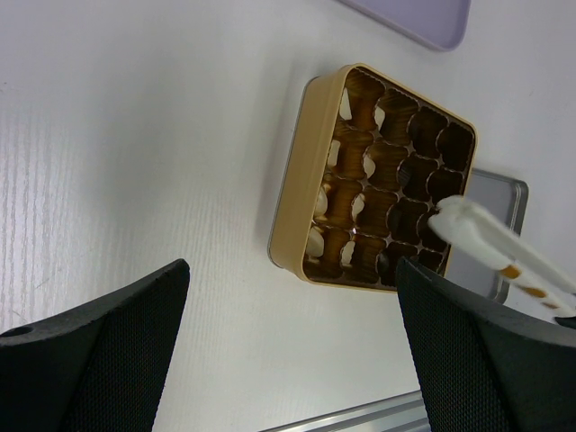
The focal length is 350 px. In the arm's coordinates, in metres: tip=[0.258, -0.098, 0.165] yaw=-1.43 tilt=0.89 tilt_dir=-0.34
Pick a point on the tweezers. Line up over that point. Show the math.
Tweezers: pixel (490, 246)
Spot straight below the gripper: (194, 221)
Gap right in the picture ≈ 0.128 m
Gap up in the picture ≈ -0.005 m
Picture right, in the arm's axes = (cos(yaw), sin(yaw)) = (cos(-1.43), sin(-1.43)) = (0.140, -0.990)
Picture up, in the arm's axes = (-sin(yaw), cos(yaw)) = (0.990, 0.140)
Move = gap right × picture right + gap up × picture up = 0.128 × (0.140, -0.990) + (-0.005) × (0.990, 0.140) = (0.013, -0.127) m
Target = tip + move = (0.258, -0.098) + (0.013, -0.127) = (0.271, -0.225) m
Length of the move = √(0.013² + (-0.127)²) = 0.128 m
Lined up before the move (within 0.02 m)? 0.128 ≥ 0.02, so no
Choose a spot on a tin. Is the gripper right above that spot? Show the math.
Tin: pixel (298, 202)
Spot straight below the gripper: (194, 221)
Gap right in the picture ≈ 0.078 m
Gap up in the picture ≈ 0.014 m
Picture right, in the arm's axes = (cos(yaw), sin(yaw)) = (cos(-1.43), sin(-1.43)) = (0.140, -0.990)
Picture up, in the arm's axes = (-sin(yaw), cos(yaw)) = (0.990, 0.140)
Move = gap right × picture right + gap up × picture up = 0.078 × (0.140, -0.990) + 0.014 × (0.990, 0.140) = (0.025, -0.075) m
Target = tip + move = (0.258, -0.098) + (0.025, -0.075) = (0.283, -0.173) m
Length of the move = √(0.025² + (-0.075)²) = 0.079 m
Lined up (within 0.02 m)? 0.079 ≥ 0.02, so no
